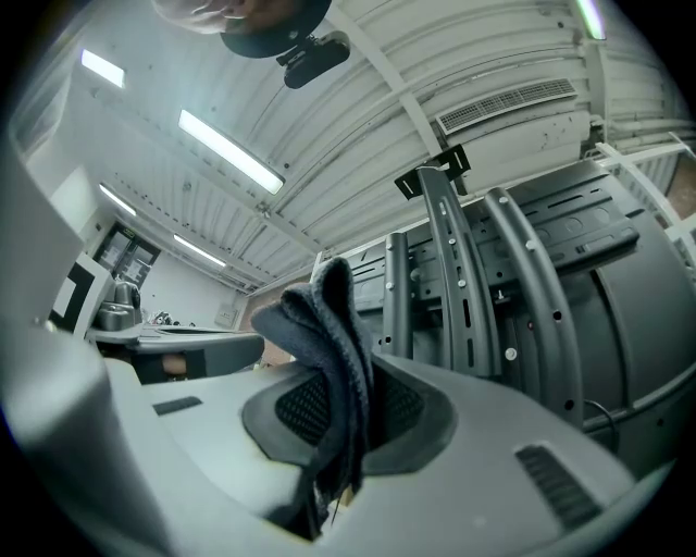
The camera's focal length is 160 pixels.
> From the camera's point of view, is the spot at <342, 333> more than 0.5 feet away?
Nope
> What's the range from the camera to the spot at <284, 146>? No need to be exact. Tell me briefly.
About 4 feet from the camera.
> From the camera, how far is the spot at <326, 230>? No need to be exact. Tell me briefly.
About 8 feet.
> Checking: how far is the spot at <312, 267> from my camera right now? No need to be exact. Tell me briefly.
Somewhere near 8 feet.
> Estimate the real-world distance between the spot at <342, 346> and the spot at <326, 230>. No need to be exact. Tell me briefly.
Straight line: 8 feet.
